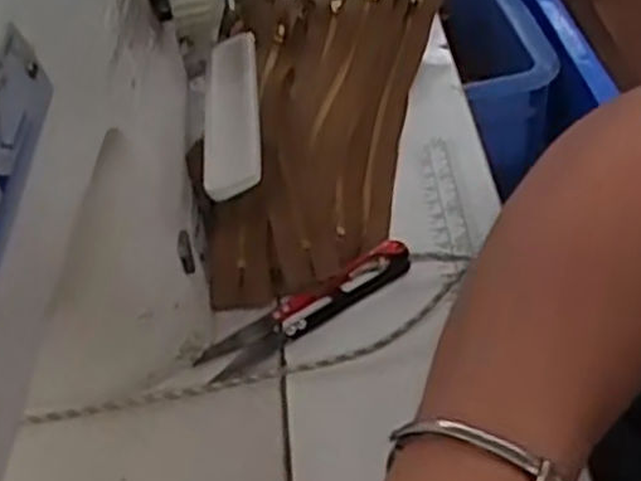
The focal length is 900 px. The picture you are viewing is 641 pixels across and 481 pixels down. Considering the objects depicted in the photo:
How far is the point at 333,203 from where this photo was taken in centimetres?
43.0

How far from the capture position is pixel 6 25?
221 millimetres

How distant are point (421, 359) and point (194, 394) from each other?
0.097m

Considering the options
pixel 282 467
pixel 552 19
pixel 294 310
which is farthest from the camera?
pixel 552 19

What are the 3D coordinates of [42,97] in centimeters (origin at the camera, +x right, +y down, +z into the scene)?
(-7.1, -3.6, 23.0)

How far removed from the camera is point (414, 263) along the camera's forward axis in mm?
412

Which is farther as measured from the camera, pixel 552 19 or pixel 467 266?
pixel 552 19

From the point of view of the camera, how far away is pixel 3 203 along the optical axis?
0.199 meters

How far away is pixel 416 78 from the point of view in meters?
0.523

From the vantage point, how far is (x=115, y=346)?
1.182 ft

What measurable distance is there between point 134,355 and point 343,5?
0.822 feet

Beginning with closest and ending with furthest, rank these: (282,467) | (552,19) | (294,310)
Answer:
(282,467) < (294,310) < (552,19)

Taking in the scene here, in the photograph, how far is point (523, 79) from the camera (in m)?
0.607

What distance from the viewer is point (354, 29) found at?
50.4 cm

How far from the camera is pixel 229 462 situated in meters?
0.358

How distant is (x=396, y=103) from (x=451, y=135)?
0.041 meters

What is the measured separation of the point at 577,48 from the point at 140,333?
0.425m

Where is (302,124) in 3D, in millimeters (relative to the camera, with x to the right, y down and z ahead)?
(-9, -58, 452)

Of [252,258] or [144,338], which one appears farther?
[252,258]

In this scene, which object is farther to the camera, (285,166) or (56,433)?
(285,166)

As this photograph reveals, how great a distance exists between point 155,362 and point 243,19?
237 mm

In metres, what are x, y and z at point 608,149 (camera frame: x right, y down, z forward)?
(0.104, -0.033, 0.322)

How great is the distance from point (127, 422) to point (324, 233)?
121 mm
